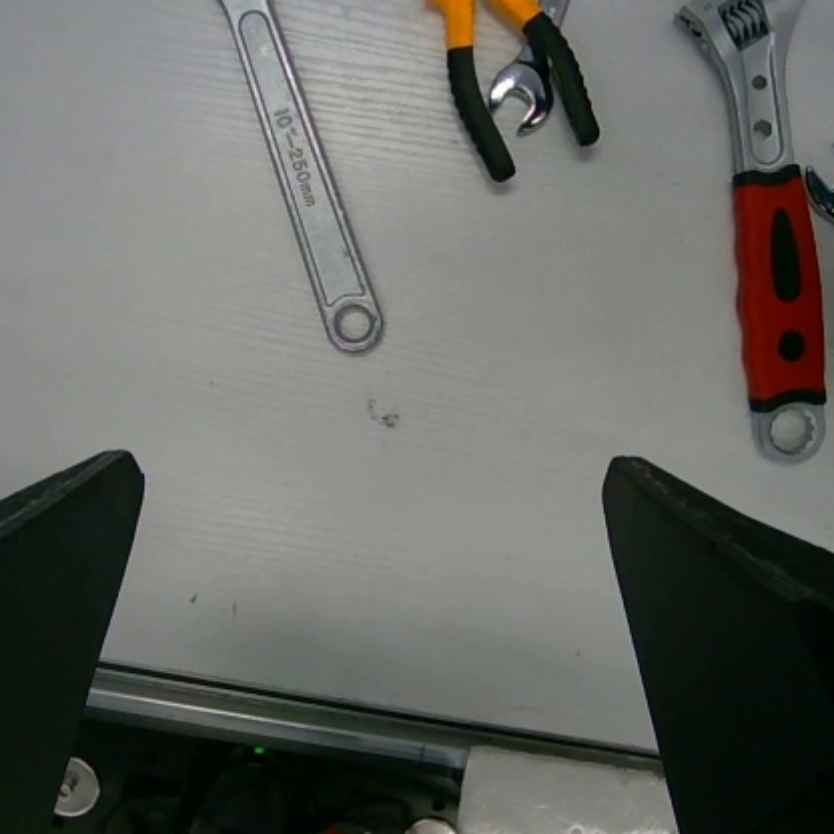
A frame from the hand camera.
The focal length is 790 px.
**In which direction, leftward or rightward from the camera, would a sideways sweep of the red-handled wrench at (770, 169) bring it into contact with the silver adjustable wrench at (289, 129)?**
leftward

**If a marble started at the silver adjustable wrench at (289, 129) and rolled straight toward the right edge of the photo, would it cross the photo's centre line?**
yes

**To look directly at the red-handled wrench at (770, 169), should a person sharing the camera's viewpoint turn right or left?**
right

